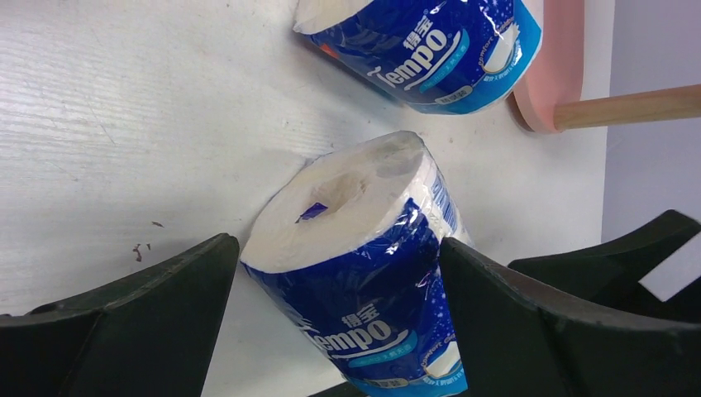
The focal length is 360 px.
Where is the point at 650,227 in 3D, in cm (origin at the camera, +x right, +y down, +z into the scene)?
(20.4, 1.7, 23.9)

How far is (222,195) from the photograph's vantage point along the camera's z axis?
200 mm

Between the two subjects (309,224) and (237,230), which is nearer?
(309,224)

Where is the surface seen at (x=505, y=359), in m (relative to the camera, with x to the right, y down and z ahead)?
(0.038, 0.038, 0.086)

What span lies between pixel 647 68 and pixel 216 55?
30.17 inches

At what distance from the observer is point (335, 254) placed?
138 mm

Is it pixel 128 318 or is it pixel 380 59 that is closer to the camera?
pixel 128 318

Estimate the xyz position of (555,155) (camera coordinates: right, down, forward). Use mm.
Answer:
(286, -65, 492)

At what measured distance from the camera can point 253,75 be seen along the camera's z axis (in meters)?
0.21

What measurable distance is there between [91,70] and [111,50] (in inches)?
0.53

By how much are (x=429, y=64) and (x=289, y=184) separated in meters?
0.11

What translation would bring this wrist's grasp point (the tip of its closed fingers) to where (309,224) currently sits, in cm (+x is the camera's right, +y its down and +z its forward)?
(-1.3, -0.7, 1.5)

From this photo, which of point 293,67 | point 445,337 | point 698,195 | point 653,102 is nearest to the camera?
point 445,337

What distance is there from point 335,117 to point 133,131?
4.88 inches

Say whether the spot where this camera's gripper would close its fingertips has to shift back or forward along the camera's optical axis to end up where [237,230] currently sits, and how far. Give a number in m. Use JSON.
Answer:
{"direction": "forward", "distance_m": 0.057}

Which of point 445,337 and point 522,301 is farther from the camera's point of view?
point 445,337

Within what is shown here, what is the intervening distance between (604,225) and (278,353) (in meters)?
0.68

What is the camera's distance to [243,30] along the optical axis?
202 mm

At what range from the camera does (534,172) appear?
0.45 metres

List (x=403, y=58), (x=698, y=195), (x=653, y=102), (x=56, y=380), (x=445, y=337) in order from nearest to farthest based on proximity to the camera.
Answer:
(x=56, y=380), (x=445, y=337), (x=403, y=58), (x=653, y=102), (x=698, y=195)

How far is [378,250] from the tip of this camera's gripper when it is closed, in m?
0.02

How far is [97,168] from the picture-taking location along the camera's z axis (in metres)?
0.16

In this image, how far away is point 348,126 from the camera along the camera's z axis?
0.26 m

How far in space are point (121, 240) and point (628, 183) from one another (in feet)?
2.58

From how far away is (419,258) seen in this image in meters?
0.15

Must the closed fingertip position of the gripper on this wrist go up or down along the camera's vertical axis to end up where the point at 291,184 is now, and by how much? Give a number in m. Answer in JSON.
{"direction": "up", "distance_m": 0.028}

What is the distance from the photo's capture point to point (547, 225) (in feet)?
1.60
